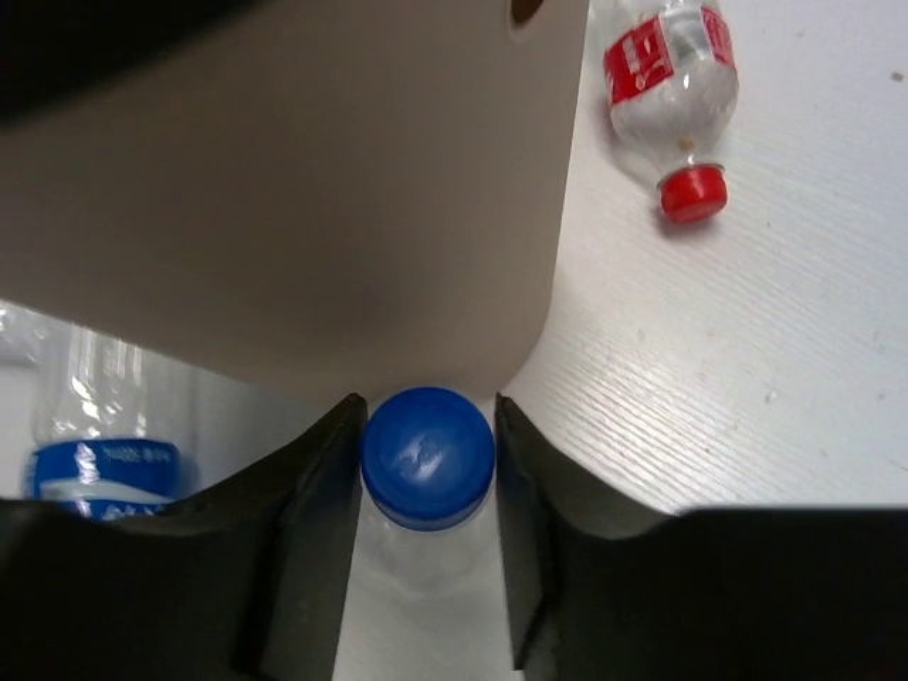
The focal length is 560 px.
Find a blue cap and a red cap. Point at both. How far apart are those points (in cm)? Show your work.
Blue cap: at (427, 453), depth ≈ 12.7 cm
Red cap: at (695, 195), depth ≈ 26.7 cm
Offset across the image ≈ 15.7 cm
Depth offset = 26.7 - 12.7 = 14.0 cm
Total distance = √(offset across the image² + depth offset²) = √(15.7² + 14.0²) = 21.0 cm
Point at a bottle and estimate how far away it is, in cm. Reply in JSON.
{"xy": [667, 60], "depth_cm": 26.4}
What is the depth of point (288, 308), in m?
0.123
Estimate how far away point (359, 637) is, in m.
0.256
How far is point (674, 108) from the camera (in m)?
0.270
